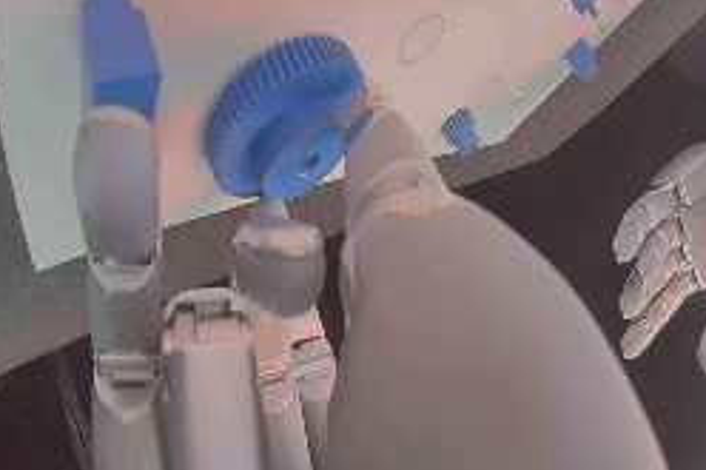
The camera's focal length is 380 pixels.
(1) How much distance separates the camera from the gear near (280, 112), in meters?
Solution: 0.113 m
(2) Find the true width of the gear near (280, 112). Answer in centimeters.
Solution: 5.6 cm
